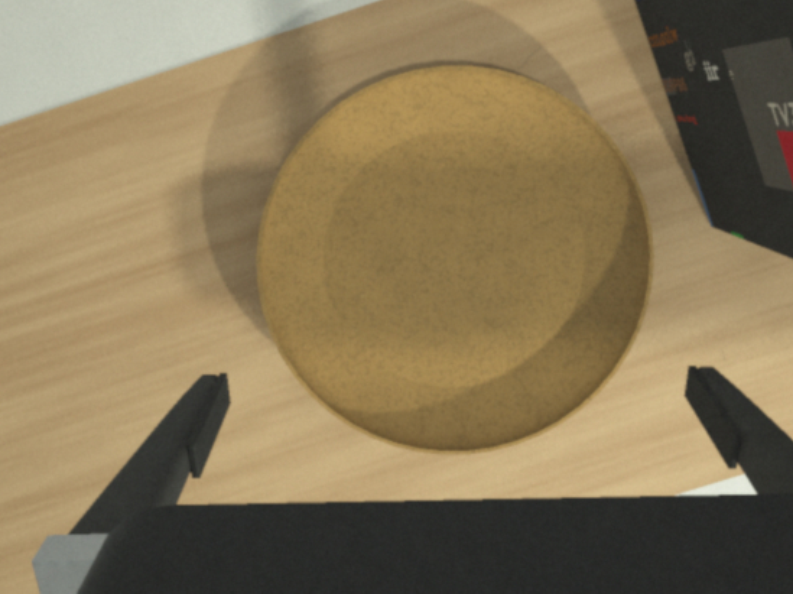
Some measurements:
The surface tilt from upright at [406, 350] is 90 degrees.
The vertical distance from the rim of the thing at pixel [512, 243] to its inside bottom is 0.5 inches.
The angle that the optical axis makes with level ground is 75 degrees.
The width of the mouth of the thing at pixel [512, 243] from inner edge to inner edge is 5.8 inches.
